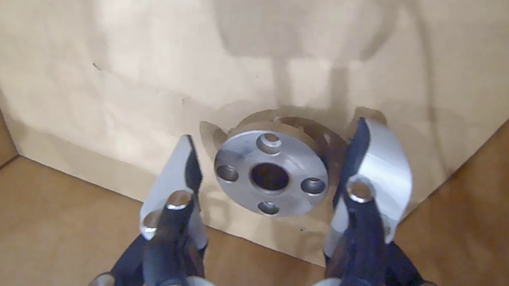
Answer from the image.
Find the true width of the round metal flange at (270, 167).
52 millimetres.
